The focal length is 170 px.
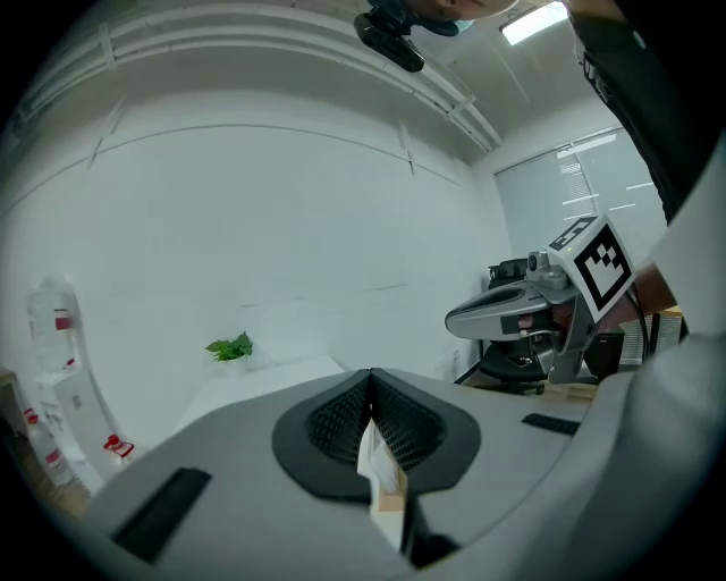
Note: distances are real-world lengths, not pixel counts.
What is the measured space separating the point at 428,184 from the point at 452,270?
67.0 cm

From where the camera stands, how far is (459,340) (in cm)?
125.2

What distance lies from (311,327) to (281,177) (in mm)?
722

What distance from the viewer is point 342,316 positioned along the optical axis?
81.9 cm

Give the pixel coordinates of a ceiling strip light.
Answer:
[533,20]

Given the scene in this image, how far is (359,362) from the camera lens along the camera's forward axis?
0.855m

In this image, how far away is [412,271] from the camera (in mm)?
1015

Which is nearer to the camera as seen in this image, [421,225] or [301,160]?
[301,160]

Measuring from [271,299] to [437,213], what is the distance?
1.196 meters

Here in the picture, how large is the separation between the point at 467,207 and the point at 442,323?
1.100 metres

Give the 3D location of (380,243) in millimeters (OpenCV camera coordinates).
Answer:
(98, -252, 918)

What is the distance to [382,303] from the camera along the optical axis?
3.019 ft

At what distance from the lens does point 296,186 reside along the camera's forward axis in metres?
0.719

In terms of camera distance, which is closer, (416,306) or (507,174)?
(416,306)

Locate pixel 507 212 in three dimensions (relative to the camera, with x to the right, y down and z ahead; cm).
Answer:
(143.4, -76.0, 132.1)

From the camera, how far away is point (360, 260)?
863mm

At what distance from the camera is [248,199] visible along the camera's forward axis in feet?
2.050

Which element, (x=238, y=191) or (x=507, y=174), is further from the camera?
(x=507, y=174)
